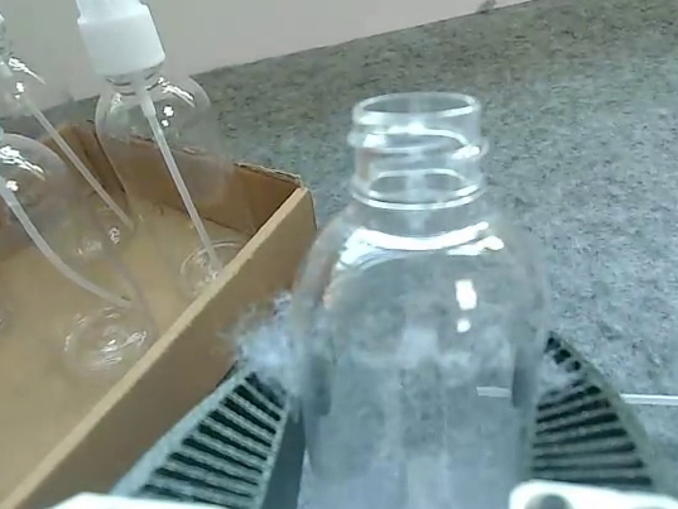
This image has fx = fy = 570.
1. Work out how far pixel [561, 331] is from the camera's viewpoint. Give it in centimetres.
I'd estimate 21.6 centimetres.
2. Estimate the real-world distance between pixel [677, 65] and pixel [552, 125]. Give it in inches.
Just about 4.0 inches.
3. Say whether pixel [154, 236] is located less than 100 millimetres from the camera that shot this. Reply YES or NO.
NO
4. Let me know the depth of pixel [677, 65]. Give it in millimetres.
Looks like 340 millimetres.
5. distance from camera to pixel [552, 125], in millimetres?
The depth is 312 millimetres.
